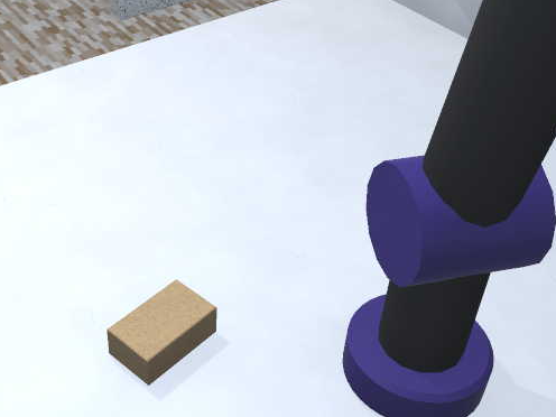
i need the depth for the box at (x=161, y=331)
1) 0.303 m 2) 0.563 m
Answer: 2
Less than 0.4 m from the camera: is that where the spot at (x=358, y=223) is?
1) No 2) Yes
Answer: 1
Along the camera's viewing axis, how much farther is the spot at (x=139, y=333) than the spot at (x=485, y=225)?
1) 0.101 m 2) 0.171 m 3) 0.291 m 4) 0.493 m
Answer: 1
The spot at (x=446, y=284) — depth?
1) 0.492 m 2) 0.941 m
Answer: 1
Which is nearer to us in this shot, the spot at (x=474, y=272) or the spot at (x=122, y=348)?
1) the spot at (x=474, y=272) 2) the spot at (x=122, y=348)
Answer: 1
